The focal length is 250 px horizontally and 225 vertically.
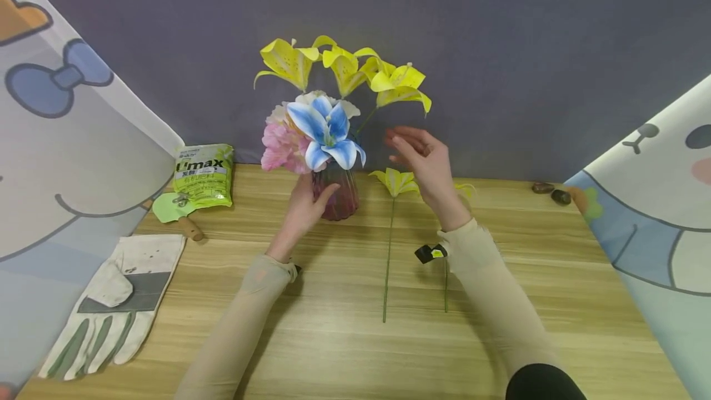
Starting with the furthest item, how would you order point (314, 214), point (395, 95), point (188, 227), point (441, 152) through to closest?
1. point (188, 227)
2. point (314, 214)
3. point (441, 152)
4. point (395, 95)

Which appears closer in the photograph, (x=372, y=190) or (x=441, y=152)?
(x=441, y=152)

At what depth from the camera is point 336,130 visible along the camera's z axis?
35.3cm

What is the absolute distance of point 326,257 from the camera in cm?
50.7

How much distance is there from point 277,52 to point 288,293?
43.4 cm

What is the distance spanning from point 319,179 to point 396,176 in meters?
0.195

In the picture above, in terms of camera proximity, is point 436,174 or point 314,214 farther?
point 314,214

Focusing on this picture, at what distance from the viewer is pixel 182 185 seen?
1.900 feet

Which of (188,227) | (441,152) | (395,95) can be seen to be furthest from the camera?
(188,227)

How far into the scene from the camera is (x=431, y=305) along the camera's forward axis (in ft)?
1.502

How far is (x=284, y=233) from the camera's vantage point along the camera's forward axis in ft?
1.321

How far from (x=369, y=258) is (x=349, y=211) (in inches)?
4.54

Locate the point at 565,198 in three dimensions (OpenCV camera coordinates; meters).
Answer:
(0.492, -0.004, 0.593)

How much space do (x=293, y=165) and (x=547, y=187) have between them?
627mm

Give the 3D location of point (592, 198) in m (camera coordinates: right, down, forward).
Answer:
(0.549, -0.005, 0.586)

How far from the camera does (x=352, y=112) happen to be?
39.8 cm

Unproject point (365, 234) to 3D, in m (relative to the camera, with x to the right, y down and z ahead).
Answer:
(0.016, 0.083, 0.541)

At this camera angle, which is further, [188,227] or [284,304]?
[188,227]

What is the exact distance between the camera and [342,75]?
1.180 feet

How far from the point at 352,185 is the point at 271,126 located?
21.8cm

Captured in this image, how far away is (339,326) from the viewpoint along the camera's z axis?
43.2 cm

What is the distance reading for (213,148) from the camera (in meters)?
0.628

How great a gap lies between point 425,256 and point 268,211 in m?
0.366
